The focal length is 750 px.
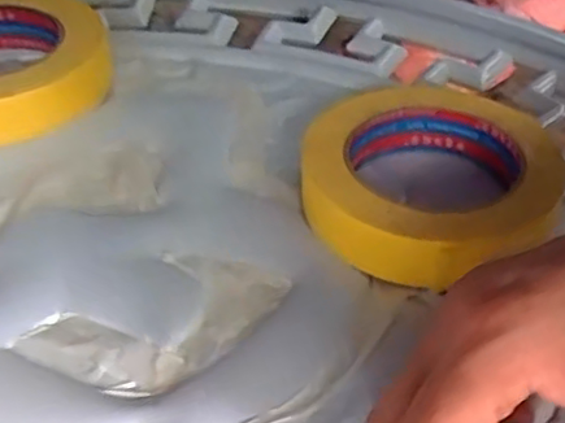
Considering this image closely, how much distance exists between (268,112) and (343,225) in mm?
128

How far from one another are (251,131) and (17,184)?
11.2cm

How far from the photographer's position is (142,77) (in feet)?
1.432

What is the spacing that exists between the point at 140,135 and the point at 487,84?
198mm

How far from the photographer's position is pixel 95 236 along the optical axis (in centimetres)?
33.1

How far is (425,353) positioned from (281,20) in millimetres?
322

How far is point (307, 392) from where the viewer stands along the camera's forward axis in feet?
0.866

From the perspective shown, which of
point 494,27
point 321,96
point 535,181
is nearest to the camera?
point 535,181

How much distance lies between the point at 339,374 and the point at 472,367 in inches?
3.63

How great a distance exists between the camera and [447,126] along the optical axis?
361 millimetres

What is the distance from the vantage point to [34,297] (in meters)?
0.306

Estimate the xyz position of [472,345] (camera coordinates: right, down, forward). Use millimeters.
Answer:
(48, 34, 186)

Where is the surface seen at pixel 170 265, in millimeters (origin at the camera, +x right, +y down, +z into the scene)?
(-45, 22, 316)

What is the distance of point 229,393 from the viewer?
0.264m

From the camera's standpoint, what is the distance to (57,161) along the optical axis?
37.6cm

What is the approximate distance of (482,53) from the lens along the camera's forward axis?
1.485ft

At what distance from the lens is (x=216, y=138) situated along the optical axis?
1.275 feet

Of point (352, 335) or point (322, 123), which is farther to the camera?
point (322, 123)

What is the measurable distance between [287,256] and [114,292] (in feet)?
0.228

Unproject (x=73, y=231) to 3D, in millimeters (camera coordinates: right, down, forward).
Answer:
(-87, 9, 333)

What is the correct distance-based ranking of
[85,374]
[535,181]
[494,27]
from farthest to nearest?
[494,27] → [535,181] → [85,374]

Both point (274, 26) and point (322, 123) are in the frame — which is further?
point (274, 26)

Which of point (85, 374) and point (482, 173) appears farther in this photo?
point (482, 173)
